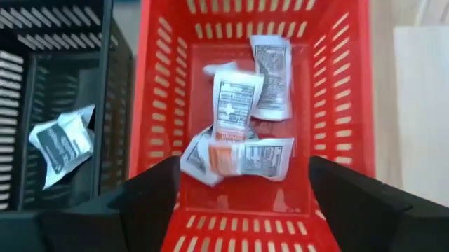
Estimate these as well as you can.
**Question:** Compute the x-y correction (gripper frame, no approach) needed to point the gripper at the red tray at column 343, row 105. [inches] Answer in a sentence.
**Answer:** In the gripper frame, pointing the fingers straight at the red tray at column 343, row 105 calls for a shift of 2.1in right and 1.0in up.

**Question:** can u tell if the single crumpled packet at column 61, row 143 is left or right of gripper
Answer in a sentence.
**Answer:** Horizontally, the single crumpled packet at column 61, row 143 is offset from the gripper to the left.

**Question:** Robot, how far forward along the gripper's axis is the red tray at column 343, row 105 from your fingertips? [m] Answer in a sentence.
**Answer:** Along where the gripper points, the separation between its tips and the red tray at column 343, row 105 is 0.021m.

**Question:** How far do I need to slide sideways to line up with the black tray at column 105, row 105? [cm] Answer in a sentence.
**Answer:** Centering the tool tip on the black tray at column 105, row 105 calls for a sideways translation of 7.4cm left.

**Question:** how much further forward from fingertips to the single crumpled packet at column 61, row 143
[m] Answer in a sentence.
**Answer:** The fingertips would come level with the single crumpled packet at column 61, row 143 after a forward move of 0.058m.

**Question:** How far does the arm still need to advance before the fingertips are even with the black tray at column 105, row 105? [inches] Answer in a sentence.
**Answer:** In the pointing direction, the distance still to close between the jaws and the black tray at column 105, row 105 is 0.8in.

